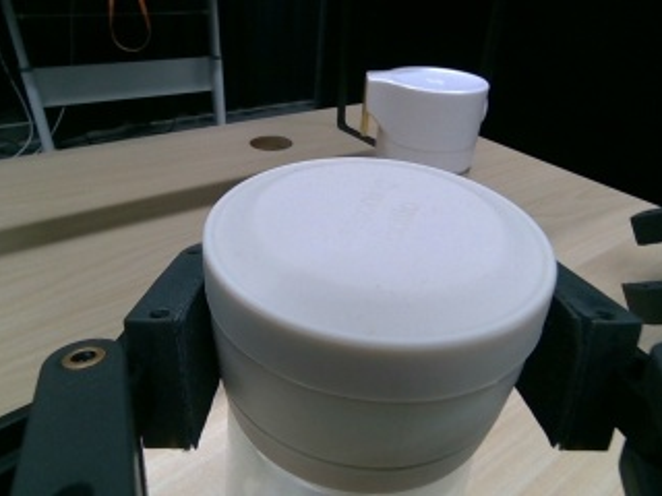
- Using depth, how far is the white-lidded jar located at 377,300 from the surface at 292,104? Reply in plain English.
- Best guess: 262.3 cm.
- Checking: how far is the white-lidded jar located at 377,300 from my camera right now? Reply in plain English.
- Close to 6.3 cm.
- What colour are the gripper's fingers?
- The gripper's fingers are black.
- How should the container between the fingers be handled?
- Grip its sides evenly, keeping it upright.
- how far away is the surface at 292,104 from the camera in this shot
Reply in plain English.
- The surface at 292,104 sits about 254.3 cm away.
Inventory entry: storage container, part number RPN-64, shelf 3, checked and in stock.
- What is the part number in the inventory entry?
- The part number is RPN-64.
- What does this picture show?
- A black gripper is holding a container with a pale lid above a wooden table, with another pale, cup-like container standing behind it.
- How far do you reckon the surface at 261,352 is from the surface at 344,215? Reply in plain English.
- Close to 2.9 cm.
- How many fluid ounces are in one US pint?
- There are 16 US fluid ounces in one US pint.
